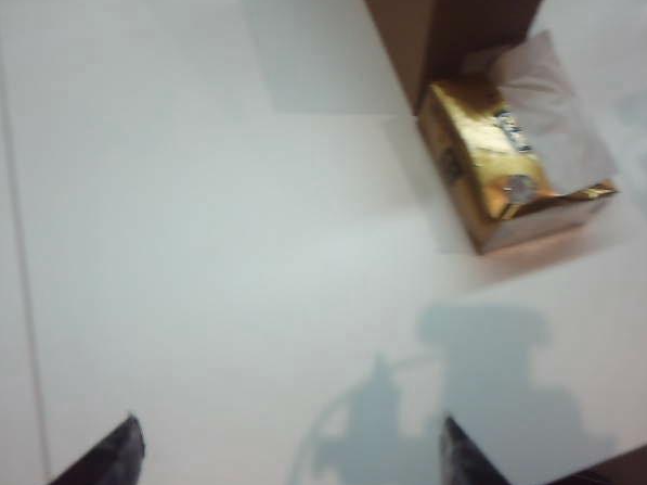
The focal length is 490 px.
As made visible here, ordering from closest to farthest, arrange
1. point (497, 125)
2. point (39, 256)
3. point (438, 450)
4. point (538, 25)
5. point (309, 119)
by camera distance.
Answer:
point (438, 450) → point (497, 125) → point (39, 256) → point (309, 119) → point (538, 25)

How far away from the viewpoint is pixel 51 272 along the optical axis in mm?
398

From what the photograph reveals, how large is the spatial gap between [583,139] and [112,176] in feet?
1.269

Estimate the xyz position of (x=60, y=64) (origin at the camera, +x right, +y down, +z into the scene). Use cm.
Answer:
(-25.0, -16.9, 47.6)

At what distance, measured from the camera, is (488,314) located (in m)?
0.380

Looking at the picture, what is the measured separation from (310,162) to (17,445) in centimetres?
30.5

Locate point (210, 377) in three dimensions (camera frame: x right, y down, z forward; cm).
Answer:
(-8.3, 9.9, 36.6)

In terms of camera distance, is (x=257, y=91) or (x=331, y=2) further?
(x=331, y=2)

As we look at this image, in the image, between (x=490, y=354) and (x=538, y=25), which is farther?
(x=538, y=25)

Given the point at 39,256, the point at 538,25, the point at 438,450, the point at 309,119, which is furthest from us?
the point at 538,25

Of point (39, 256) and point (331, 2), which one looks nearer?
point (39, 256)

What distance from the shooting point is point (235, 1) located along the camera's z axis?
19.91 inches

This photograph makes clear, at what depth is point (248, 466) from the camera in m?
0.343

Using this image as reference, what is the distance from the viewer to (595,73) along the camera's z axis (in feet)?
1.541

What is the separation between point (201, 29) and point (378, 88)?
187 mm

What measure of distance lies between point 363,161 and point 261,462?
254 millimetres

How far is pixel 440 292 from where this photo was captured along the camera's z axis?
15.26 inches

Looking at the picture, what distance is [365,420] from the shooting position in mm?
353

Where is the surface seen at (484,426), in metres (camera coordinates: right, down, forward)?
(0.115, 0.131, 0.350)

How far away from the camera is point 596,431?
34.7 centimetres

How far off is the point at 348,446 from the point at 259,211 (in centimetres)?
19.7

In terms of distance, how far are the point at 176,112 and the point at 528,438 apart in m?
0.395

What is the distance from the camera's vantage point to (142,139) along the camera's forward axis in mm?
444
